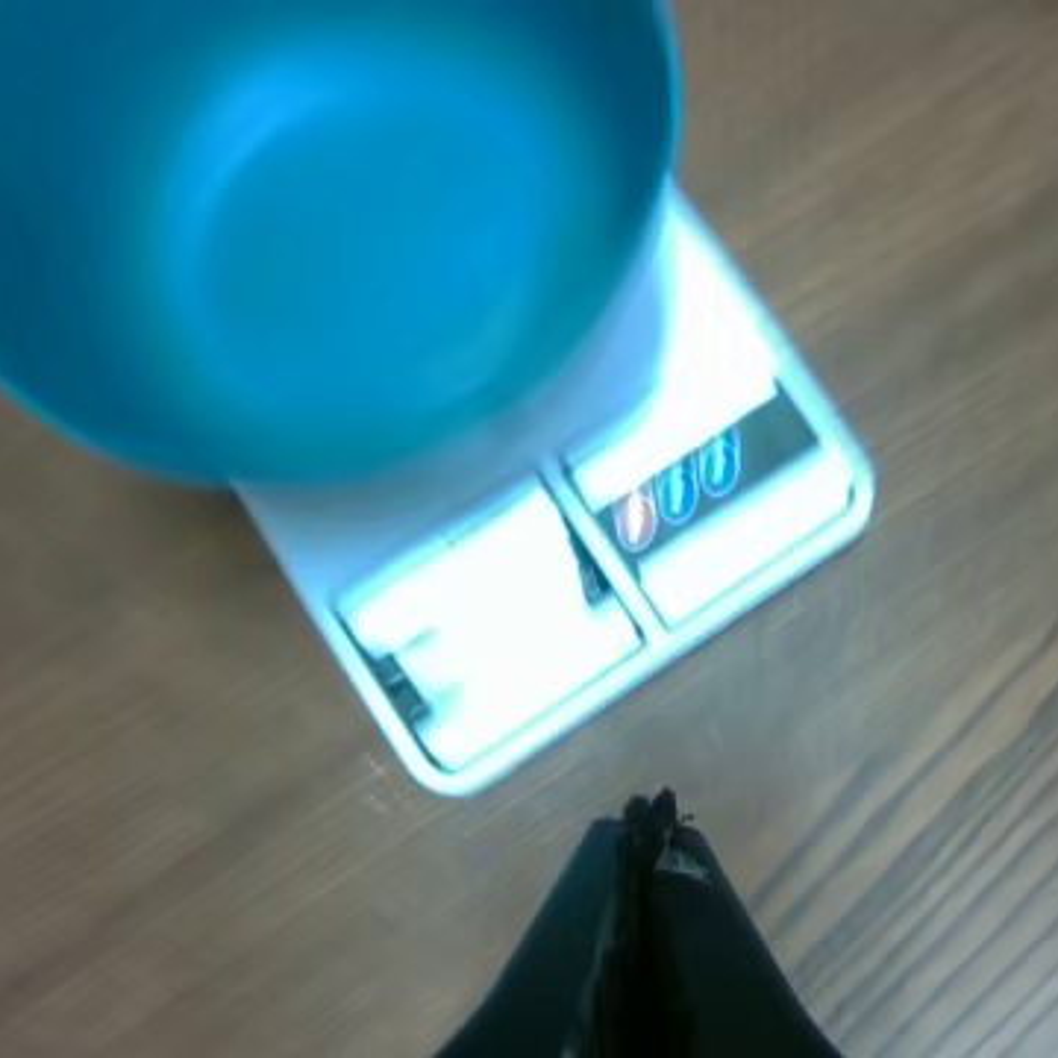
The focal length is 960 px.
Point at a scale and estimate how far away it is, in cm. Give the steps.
Location: (518, 577)
Opposite edges: (335, 657), (793, 347)
Size in the image = sqrt((793 - 335)^2 + (657 - 347)^2) = 553 px
Physical size ≈ 15.6 cm
Depth = focal length * physical size / size in the image = 960 * 15.6 / 553 = 27.1 cm
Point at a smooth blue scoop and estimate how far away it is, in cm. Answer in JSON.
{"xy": [283, 210], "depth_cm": 26.8}
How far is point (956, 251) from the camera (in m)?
0.31
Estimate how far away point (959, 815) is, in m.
0.27
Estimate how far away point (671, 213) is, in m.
0.29
